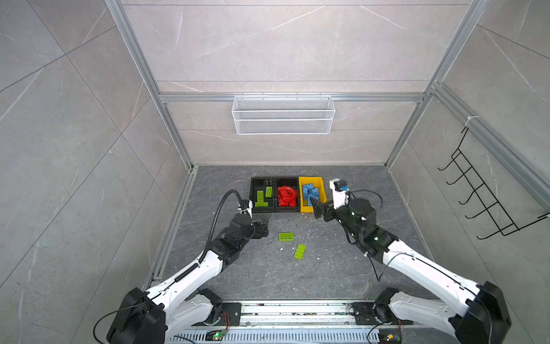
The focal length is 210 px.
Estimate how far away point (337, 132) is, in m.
1.093
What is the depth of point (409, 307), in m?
0.578
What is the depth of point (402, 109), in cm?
100.8
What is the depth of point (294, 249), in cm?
90.6
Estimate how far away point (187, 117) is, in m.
1.027
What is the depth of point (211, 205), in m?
1.058
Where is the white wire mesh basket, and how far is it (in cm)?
(306, 119), 101.4 cm
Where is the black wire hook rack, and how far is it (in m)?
(458, 156), 0.786 m
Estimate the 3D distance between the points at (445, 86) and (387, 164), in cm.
49.5
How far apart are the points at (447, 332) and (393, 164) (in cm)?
93.3
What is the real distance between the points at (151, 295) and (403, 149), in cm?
126.9
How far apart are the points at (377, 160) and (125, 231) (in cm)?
130.0
